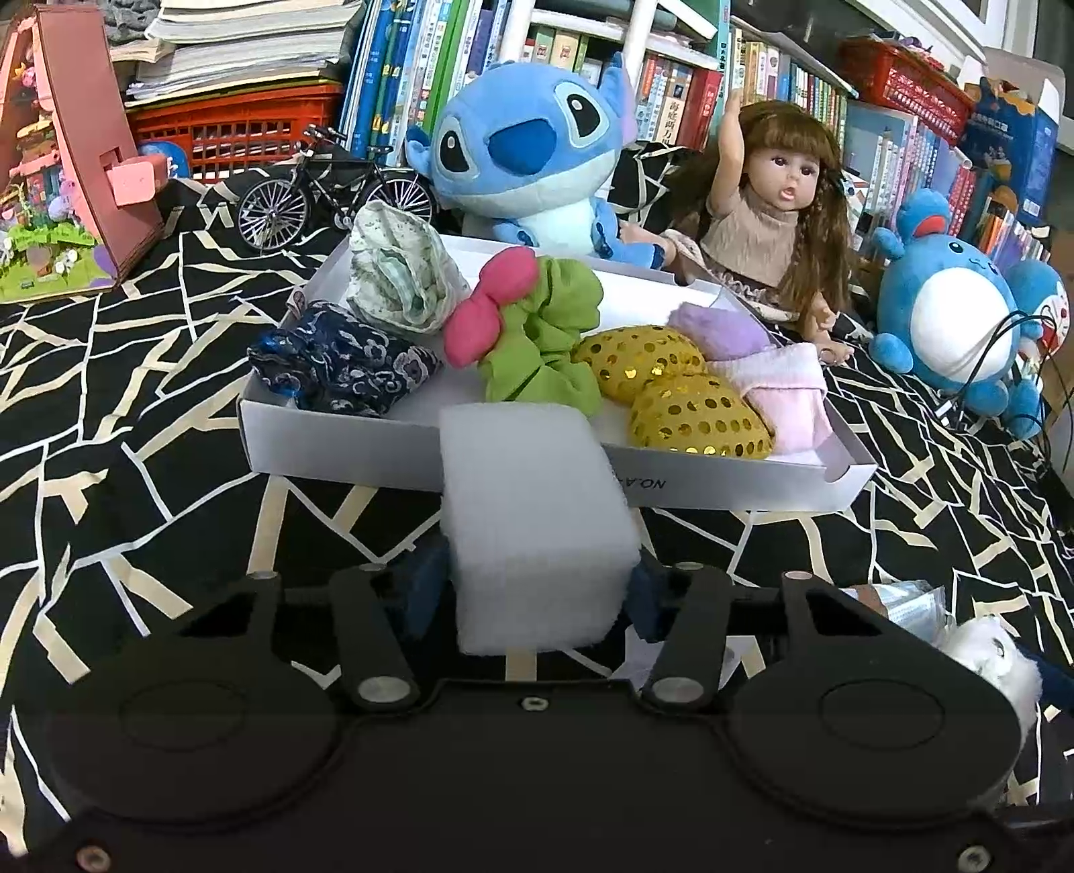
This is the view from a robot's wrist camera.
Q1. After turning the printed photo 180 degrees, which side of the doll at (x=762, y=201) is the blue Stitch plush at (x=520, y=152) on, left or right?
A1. right

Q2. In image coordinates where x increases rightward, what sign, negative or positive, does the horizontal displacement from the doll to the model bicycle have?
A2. negative

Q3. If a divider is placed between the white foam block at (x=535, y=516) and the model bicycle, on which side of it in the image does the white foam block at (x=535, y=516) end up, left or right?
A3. right

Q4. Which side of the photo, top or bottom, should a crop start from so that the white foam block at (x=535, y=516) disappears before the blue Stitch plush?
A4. bottom

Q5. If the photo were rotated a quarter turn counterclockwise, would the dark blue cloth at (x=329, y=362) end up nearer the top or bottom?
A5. bottom

